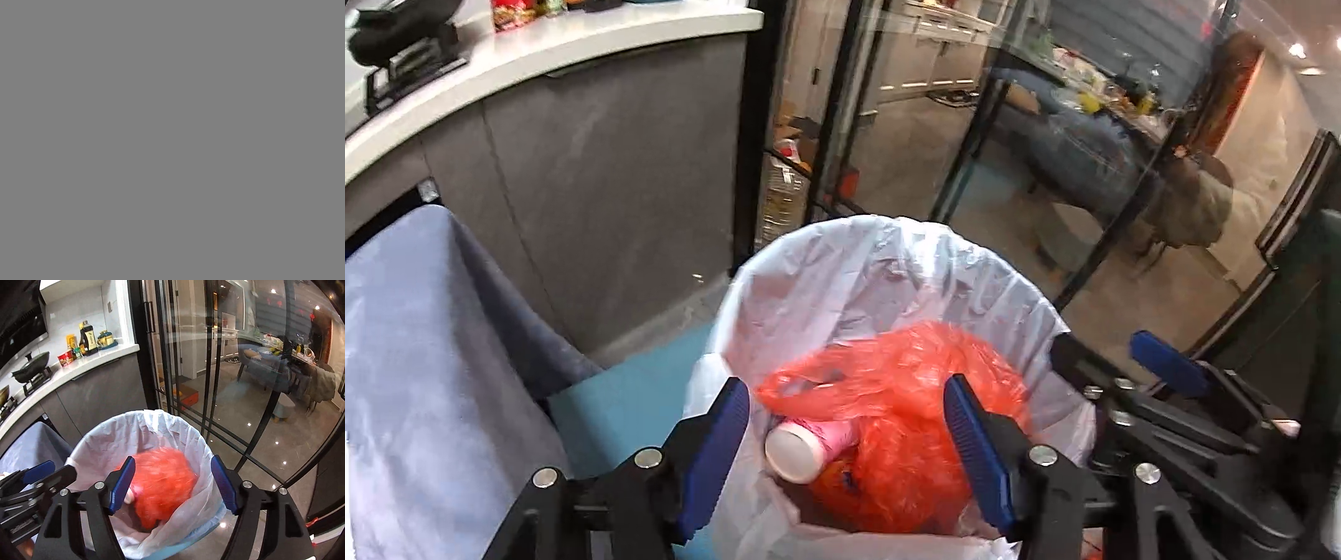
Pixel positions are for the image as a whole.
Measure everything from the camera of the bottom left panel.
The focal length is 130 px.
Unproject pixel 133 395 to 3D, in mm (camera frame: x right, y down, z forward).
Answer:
(-261, -195, 835)

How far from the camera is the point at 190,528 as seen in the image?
11.5 cm

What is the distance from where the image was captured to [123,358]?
2.143ft

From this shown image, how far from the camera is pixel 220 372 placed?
439 mm

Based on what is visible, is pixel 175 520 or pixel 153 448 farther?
pixel 153 448

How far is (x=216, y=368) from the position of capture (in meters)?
0.440

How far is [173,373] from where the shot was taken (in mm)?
654

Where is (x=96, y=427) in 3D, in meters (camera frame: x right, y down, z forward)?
(-0.152, 0.004, 0.235)

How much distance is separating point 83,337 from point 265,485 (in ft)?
5.400

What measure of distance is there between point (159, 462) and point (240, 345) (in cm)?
39.8

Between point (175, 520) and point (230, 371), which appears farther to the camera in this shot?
point (230, 371)

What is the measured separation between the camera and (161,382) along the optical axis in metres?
0.920

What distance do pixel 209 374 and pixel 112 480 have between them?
0.502 meters

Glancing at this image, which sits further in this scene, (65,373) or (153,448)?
(65,373)

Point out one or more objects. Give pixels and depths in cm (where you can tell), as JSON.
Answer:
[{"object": "cup", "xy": [129, 497]}, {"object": "red bag", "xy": [162, 484], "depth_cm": 19.7}]

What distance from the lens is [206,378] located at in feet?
1.657

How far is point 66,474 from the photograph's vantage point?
0.092 metres

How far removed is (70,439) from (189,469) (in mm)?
789
